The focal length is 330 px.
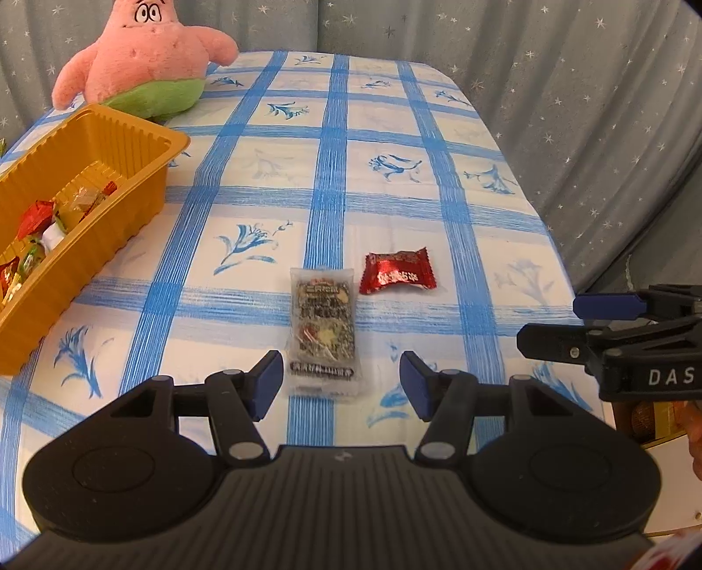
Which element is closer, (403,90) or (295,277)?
(295,277)

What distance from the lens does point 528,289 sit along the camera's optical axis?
0.810 feet

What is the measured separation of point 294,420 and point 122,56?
39.7 cm

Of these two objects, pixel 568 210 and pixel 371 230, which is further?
pixel 568 210

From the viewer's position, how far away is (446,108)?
421 millimetres

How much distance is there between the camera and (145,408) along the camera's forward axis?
7.5cm

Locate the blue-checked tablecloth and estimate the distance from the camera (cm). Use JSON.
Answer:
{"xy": [395, 132], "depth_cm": 35.9}

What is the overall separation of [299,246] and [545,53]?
0.763 metres

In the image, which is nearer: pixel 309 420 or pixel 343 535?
pixel 343 535

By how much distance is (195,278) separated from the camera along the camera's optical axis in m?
0.227

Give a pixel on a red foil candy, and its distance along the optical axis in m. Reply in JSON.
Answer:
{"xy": [397, 274], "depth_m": 0.228}

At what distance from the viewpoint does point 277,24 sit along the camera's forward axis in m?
0.471

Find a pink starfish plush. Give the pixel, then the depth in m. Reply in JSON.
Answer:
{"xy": [145, 57], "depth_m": 0.249}

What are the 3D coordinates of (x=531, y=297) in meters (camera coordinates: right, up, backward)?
(0.159, -0.017, -0.242)

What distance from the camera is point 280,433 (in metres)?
0.173

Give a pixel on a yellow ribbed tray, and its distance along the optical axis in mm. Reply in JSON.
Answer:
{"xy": [88, 263], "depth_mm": 198}

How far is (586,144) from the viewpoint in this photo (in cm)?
65.1

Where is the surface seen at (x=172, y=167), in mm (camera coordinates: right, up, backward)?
(-175, 114, -292)

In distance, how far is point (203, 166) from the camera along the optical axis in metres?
0.296

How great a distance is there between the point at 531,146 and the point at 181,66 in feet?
2.790

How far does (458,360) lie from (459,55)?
64.8 centimetres
